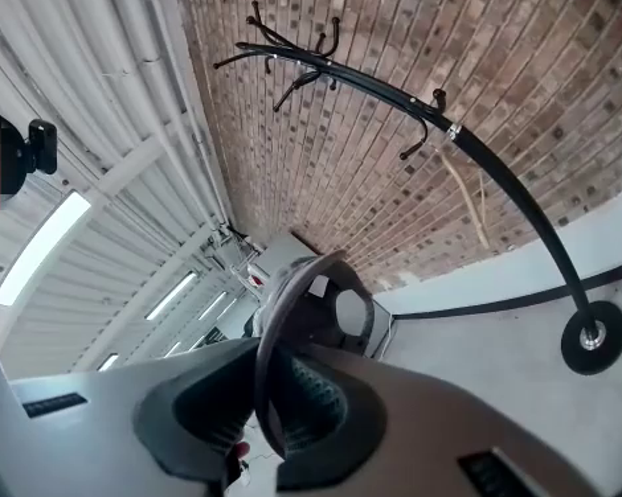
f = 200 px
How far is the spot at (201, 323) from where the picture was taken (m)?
4.4 m

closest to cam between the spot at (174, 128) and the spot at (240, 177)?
the spot at (174, 128)

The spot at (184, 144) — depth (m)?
1.4 m

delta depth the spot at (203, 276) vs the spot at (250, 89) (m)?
3.4 m

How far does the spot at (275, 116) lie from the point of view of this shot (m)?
1.1 m

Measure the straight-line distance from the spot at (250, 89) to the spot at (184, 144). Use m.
0.9 m

